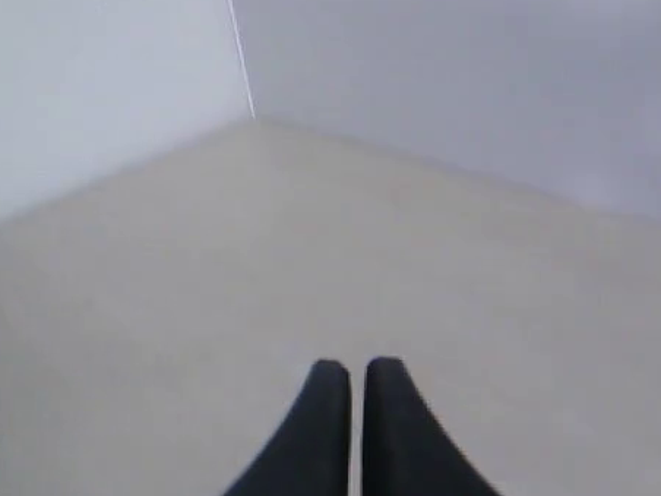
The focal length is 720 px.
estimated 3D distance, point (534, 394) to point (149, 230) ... 50.9 cm
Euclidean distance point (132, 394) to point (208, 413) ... 7.6 cm
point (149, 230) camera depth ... 86.2 cm
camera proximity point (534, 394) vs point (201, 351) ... point (534, 394)
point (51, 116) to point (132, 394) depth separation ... 31.5 cm
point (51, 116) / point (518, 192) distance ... 58.1 cm
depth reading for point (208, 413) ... 56.6 cm
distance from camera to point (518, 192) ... 81.1 cm
